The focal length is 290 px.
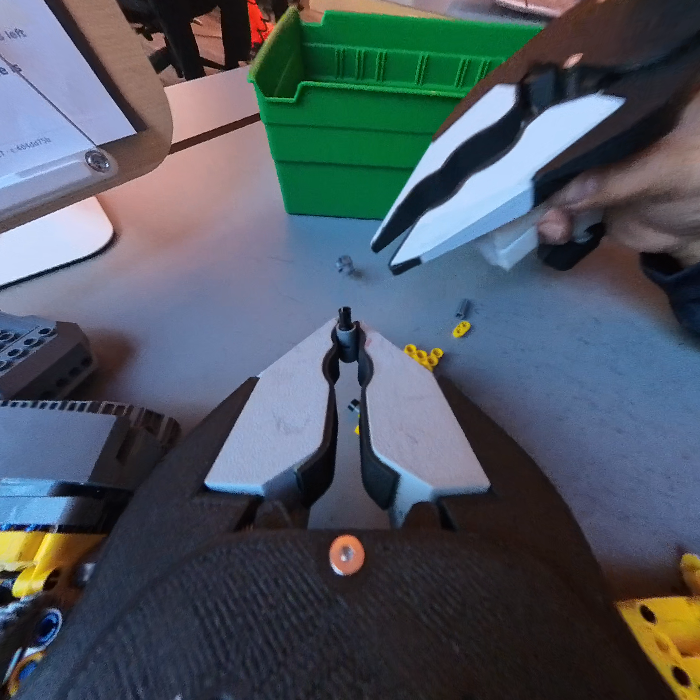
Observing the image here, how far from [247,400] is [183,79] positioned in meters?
3.108

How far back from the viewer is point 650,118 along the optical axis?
0.337ft

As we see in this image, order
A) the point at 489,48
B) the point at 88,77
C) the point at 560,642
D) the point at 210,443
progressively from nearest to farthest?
the point at 560,642 → the point at 210,443 → the point at 88,77 → the point at 489,48

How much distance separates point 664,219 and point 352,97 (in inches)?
7.75

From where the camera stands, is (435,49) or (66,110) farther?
(435,49)

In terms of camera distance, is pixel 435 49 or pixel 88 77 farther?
pixel 435 49

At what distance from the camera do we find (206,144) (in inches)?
13.65

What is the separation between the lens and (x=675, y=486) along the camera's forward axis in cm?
16.5

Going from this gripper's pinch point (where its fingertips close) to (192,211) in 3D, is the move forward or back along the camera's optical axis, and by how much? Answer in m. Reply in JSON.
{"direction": "forward", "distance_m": 0.125}

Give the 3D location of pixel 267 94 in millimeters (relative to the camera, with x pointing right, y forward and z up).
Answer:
(-62, 221, 192)

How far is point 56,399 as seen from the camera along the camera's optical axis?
16.0cm

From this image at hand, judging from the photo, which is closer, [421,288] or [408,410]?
[408,410]

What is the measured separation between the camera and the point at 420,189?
149mm

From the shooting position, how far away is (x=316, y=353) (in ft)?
0.347

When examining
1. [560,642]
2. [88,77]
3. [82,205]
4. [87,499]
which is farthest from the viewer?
[82,205]

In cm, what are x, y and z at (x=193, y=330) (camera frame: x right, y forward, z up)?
(-11.0, 20.6, 1.3)

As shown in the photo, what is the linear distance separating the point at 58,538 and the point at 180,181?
32.5 centimetres

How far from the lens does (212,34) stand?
2609 millimetres

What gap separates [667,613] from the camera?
0.390 feet

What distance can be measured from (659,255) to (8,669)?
0.348 m

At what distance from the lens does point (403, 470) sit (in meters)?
0.067

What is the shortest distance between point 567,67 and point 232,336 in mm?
223

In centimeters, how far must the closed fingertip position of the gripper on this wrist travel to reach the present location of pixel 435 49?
36.7

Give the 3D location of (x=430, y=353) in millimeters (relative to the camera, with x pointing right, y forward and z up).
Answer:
(56, 205, -3)

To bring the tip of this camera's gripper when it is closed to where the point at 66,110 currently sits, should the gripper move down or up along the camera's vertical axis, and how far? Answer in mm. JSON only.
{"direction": "up", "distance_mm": 129}

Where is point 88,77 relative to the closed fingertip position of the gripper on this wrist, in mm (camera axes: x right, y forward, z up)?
(-162, 29, 153)

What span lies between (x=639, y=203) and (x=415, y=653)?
213 mm
